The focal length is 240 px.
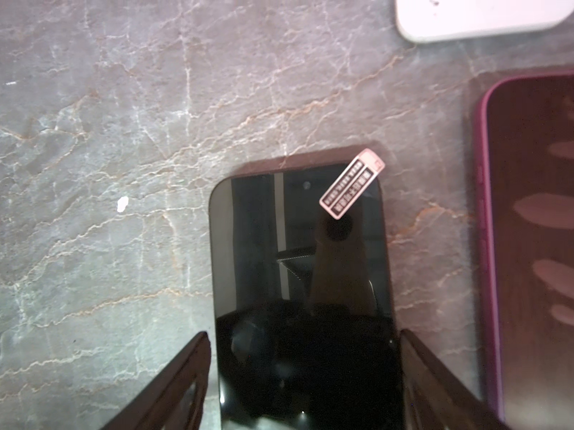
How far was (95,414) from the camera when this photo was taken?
0.388 feet

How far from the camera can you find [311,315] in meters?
0.10

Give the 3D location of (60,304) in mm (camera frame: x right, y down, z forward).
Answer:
(-110, 41, 126)

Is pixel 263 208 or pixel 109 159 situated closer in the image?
pixel 263 208

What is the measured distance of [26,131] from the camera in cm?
13.7

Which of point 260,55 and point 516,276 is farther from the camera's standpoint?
point 260,55

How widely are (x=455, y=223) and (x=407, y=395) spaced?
6.3 cm

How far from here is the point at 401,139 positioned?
10.1cm

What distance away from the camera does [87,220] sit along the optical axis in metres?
0.13

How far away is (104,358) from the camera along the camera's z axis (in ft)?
0.39

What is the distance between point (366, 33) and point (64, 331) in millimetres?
194

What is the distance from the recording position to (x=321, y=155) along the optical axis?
0.11 metres

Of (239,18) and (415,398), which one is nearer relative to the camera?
(415,398)

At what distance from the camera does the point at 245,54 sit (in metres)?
0.12

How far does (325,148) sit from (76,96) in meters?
0.14

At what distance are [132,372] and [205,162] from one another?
0.10 m

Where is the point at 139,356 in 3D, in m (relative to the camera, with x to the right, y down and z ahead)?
(-0.067, 0.060, 0.116)

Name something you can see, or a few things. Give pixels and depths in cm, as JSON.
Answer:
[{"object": "black phone", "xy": [295, 278], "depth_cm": 9.8}, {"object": "purple-cased phone", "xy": [573, 242], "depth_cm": 7.9}]
